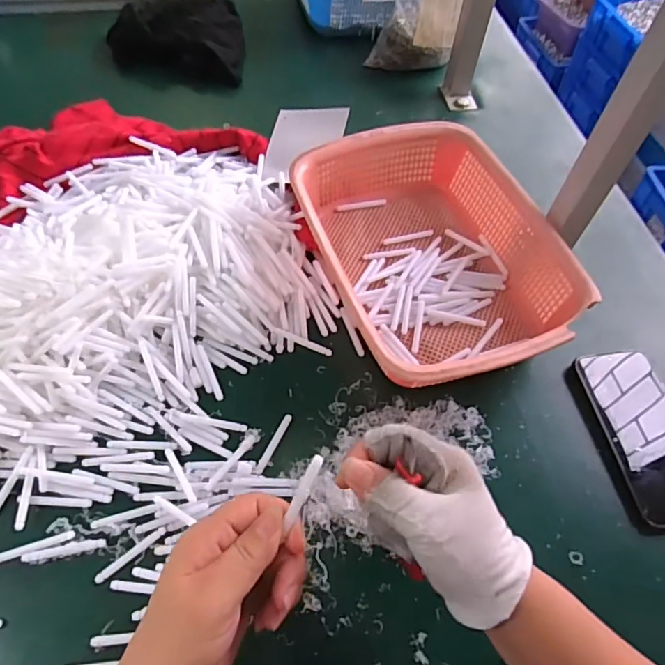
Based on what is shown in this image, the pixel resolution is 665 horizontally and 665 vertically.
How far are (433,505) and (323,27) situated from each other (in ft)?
2.494

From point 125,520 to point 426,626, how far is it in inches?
9.62

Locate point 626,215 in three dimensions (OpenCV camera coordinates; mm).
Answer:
(340, -136, 594)

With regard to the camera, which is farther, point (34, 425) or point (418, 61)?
point (418, 61)

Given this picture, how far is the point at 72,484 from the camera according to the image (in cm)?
40.9

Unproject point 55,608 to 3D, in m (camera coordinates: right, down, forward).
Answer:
(-0.201, 0.200, 0.362)

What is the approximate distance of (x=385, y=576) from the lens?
386mm

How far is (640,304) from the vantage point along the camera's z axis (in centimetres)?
55.0

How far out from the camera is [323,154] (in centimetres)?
53.7

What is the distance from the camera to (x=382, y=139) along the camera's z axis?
0.558 meters

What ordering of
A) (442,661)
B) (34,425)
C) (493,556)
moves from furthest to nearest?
(34,425) → (442,661) → (493,556)

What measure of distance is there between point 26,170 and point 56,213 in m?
0.094

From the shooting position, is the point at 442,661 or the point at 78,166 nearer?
the point at 442,661

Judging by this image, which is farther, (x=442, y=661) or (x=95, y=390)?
(x=95, y=390)

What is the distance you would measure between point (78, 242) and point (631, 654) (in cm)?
54.0

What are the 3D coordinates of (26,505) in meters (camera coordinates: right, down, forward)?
(-0.242, 0.136, 0.396)

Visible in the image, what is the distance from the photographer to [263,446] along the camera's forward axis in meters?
0.436

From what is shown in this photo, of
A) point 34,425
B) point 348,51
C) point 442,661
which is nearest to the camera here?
point 442,661

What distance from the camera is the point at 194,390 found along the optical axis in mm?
462

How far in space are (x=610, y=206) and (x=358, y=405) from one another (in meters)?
0.396

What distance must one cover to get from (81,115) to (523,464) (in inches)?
26.14

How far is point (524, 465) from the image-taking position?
43.6cm

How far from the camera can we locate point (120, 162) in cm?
60.1
